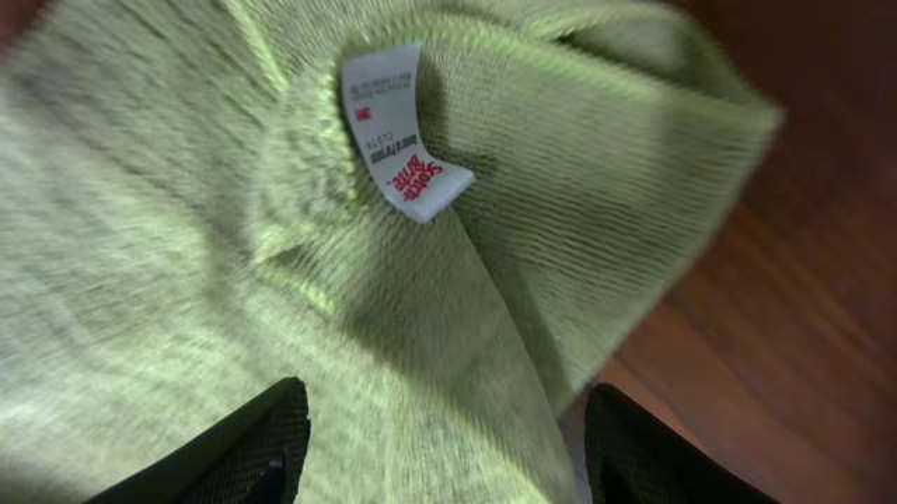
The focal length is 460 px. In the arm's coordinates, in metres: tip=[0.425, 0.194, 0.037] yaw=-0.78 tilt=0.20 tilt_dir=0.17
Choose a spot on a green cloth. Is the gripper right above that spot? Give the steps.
Green cloth: pixel (219, 270)
Spot straight below the gripper: (426, 322)
Offset right in the picture ~ -0.059 m
Offset up in the picture ~ 0.019 m
Picture right, in the arm's axes = (cos(yaw), sin(yaw)) = (cos(-0.78), sin(-0.78)) = (0.711, -0.703)
Picture up, in the arm's axes = (-sin(yaw), cos(yaw)) = (0.703, 0.711)
Move = offset right * picture right + offset up * picture up = -0.059 * (0.711, -0.703) + 0.019 * (0.703, 0.711) = (-0.029, 0.055) m
Target = tip + move = (0.425, 0.194) + (-0.029, 0.055) = (0.396, 0.249) m
Length of the move = sqrt((-0.029)**2 + 0.055**2) = 0.062 m
Lined up (within 0.02 m)? 0.062 >= 0.02, so no
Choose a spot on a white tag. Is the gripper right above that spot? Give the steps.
White tag: pixel (422, 182)
Spot straight below the gripper: (426, 322)
Offset right in the picture ~ -0.002 m
Offset up in the picture ~ 0.045 m
Picture right, in the arm's axes = (cos(yaw), sin(yaw)) = (cos(-0.78), sin(-0.78)) = (0.711, -0.703)
Picture up, in the arm's axes = (-sin(yaw), cos(yaw)) = (0.703, 0.711)
Move = offset right * picture right + offset up * picture up = -0.002 * (0.711, -0.703) + 0.045 * (0.703, 0.711) = (0.030, 0.033) m
Target = tip + move = (0.425, 0.194) + (0.030, 0.033) = (0.455, 0.227) m
Length of the move = sqrt(0.030**2 + 0.033**2) = 0.045 m
Lined up (within 0.02 m)? 0.045 >= 0.02, so no
